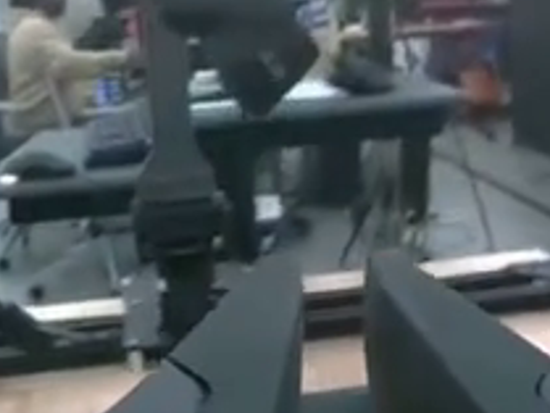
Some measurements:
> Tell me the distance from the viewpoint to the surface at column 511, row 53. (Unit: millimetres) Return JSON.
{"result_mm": 5237}
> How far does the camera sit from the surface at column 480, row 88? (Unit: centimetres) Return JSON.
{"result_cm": 530.3}
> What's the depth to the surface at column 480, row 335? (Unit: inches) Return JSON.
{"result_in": 3.2}
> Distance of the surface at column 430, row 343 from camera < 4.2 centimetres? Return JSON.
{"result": false}
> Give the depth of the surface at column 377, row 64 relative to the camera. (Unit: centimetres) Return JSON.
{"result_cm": 154.9}
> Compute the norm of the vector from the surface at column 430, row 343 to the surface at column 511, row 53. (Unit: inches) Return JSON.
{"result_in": 214.0}
